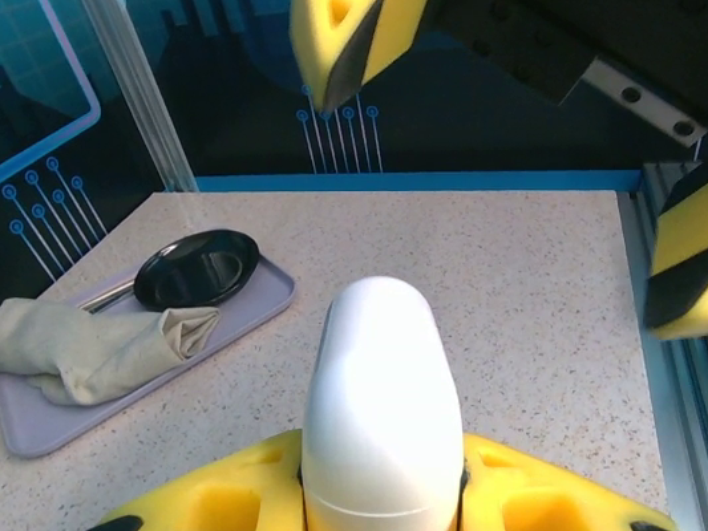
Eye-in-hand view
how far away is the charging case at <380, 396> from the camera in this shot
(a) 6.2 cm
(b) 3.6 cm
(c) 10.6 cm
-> a
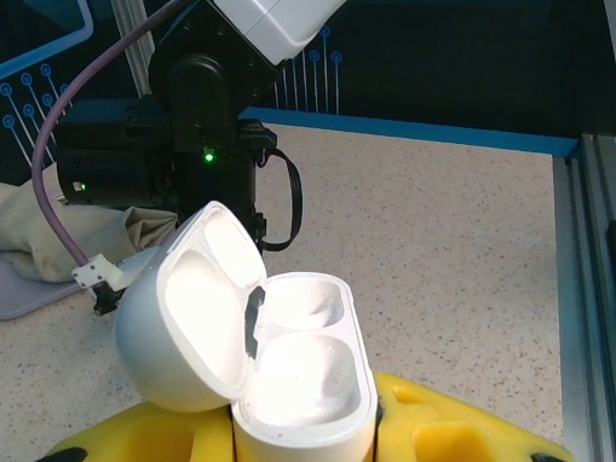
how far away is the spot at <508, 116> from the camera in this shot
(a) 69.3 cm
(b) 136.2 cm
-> a
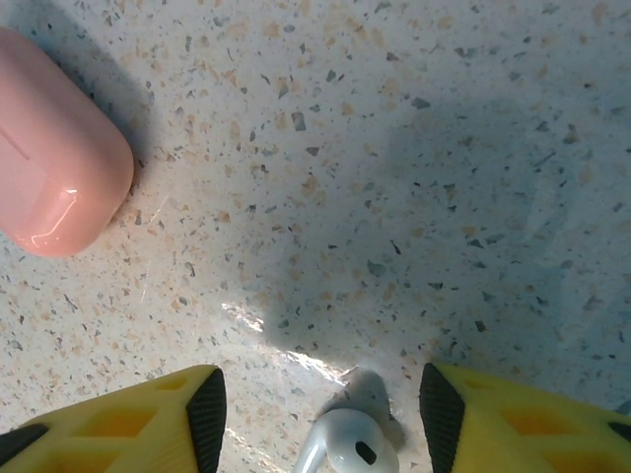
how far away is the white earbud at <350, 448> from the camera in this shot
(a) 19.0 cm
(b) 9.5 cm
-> b
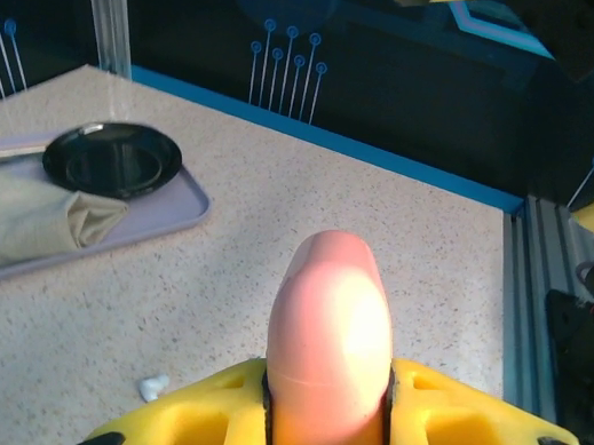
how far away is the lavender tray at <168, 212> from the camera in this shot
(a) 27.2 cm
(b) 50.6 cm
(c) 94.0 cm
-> b
